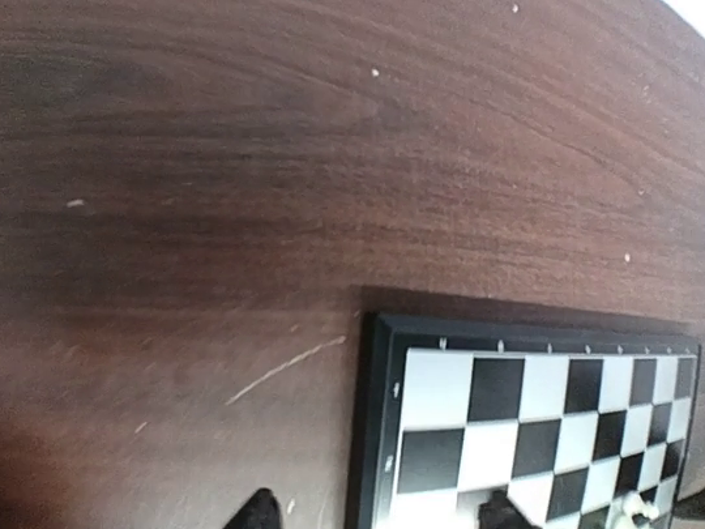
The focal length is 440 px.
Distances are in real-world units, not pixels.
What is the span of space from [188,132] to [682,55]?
455mm

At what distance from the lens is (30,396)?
13.7cm

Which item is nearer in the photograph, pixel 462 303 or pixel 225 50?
pixel 225 50

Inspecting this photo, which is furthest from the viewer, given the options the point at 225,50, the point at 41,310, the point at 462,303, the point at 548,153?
the point at 548,153

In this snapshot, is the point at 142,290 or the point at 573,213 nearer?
the point at 142,290

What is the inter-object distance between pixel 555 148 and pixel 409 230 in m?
0.12

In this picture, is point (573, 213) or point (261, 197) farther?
point (573, 213)

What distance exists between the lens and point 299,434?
17.4cm

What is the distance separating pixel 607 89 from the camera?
26.3 cm

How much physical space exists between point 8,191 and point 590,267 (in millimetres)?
302

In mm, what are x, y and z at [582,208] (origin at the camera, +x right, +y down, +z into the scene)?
(139, -35, 241)

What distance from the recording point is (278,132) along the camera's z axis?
0.18m

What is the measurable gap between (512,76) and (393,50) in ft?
0.25

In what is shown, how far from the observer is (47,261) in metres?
0.14

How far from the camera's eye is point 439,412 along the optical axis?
0.585 feet

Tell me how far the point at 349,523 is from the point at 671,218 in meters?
0.31

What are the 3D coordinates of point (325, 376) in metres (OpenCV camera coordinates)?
(-0.011, 0.047, 0.179)

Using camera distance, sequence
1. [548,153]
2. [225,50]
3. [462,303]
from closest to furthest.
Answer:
[225,50]
[462,303]
[548,153]

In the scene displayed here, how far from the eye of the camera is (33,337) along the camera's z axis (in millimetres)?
140

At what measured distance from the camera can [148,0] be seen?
0.16 metres

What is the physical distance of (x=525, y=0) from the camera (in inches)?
9.52

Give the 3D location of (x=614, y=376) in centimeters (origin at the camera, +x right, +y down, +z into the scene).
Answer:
(15.3, 6.5, 22.0)

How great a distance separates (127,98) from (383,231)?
0.12m
